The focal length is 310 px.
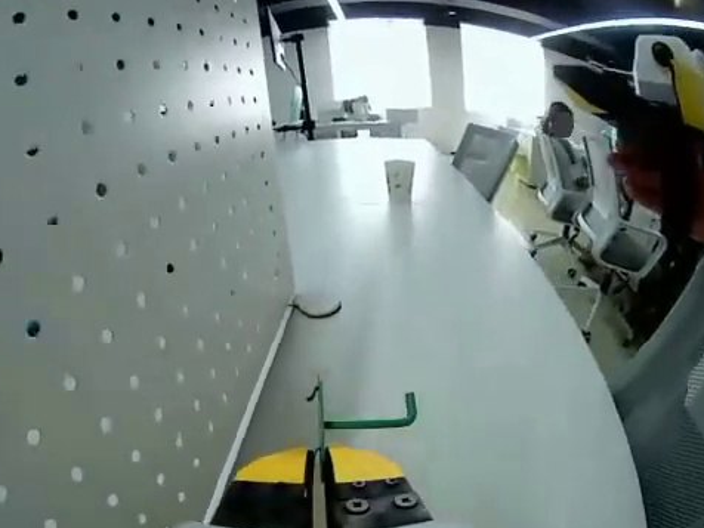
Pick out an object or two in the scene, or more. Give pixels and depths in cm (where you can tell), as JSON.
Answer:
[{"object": "pegboard", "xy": [55, 280], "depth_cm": 6.7}, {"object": "green metal hook", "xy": [391, 422]}, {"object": "dark curled hook", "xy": [318, 314], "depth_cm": 34.4}, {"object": "small paper cup", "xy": [397, 179], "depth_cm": 66.9}]

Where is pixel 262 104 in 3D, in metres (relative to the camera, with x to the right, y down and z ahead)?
(-0.076, -0.149, 0.252)

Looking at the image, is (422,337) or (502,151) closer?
(422,337)

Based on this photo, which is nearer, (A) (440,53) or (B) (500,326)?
(B) (500,326)

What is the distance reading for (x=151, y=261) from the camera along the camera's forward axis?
122 millimetres

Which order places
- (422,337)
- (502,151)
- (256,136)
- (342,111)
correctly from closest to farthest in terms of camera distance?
(256,136) → (422,337) → (502,151) → (342,111)

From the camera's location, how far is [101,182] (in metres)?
0.088

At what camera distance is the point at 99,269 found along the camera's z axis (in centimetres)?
8.9

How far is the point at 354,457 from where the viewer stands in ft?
0.288

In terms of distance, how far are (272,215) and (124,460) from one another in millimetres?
245

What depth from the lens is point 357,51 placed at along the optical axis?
14.243 feet

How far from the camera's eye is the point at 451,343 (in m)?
0.300

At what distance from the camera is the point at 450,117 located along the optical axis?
4882mm

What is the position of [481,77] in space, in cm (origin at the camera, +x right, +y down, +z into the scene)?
(237.2, -334.3, 450.7)

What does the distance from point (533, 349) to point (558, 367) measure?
0.117ft

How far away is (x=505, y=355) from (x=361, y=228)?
1.131ft

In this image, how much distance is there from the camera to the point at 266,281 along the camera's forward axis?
10.98 inches

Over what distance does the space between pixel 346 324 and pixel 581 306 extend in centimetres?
192.2
